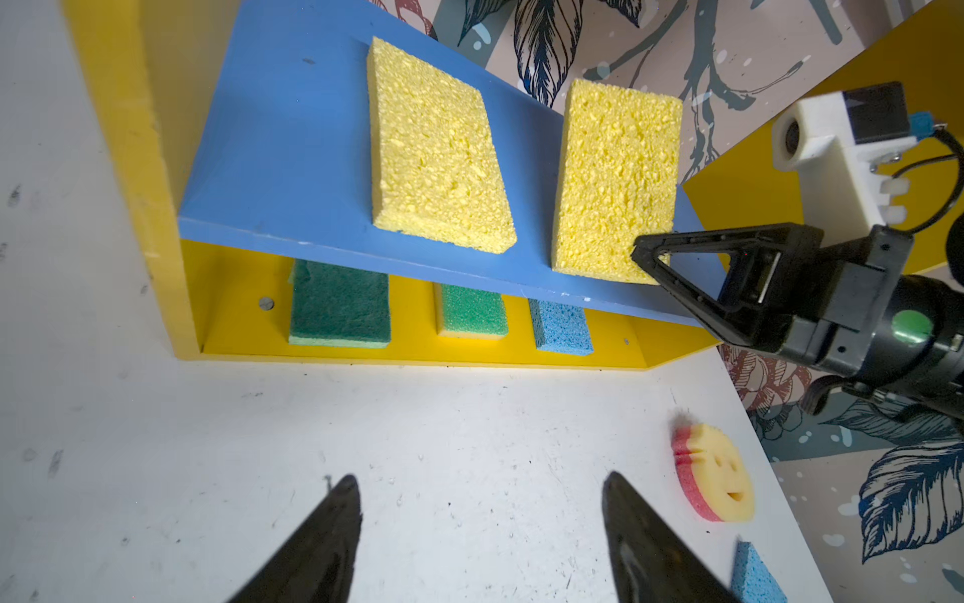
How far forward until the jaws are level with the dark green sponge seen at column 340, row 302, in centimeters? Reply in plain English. Approx. 16.1 centimeters.
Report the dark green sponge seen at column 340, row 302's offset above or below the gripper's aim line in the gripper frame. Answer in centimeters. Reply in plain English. Shift 3.1 centimeters down.
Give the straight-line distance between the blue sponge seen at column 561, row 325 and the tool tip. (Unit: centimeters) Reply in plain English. I estimate 30.5 centimeters.
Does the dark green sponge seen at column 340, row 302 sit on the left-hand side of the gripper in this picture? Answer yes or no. Yes.
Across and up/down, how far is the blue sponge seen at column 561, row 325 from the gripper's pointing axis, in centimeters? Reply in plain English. Shift 9.2 centimeters right and 11.5 centimeters down.
